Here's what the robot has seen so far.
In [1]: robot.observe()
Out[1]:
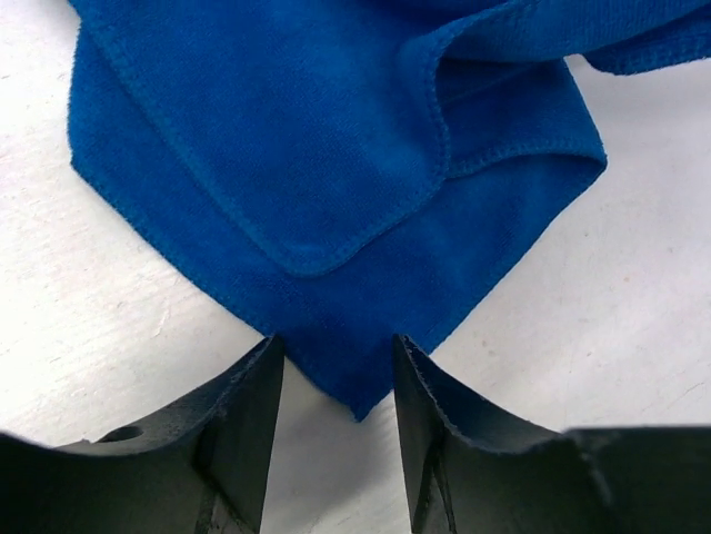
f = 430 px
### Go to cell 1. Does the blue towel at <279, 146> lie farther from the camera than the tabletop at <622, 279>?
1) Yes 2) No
2) No

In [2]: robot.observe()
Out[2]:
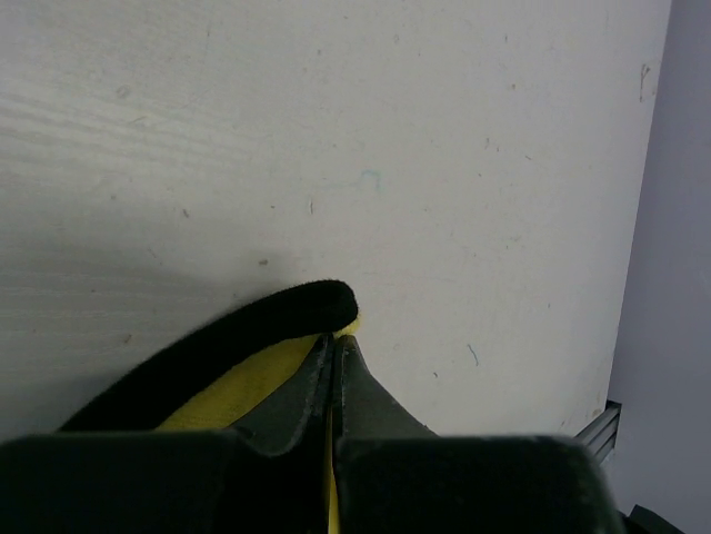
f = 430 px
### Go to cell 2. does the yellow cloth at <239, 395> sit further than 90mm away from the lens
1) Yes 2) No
1) Yes

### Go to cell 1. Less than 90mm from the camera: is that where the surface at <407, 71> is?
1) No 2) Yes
1) No

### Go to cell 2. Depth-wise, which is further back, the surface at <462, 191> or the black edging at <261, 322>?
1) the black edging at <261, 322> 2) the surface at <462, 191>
2) the surface at <462, 191>

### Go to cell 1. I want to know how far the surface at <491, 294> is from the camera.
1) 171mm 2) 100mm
1) 171mm

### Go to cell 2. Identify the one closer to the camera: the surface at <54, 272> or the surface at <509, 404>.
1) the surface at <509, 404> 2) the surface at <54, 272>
2) the surface at <54, 272>

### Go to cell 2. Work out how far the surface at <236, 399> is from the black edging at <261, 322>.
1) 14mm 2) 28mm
2) 28mm

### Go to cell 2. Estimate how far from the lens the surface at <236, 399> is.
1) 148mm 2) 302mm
1) 148mm

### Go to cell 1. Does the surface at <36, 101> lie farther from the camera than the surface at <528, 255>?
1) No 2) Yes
1) No

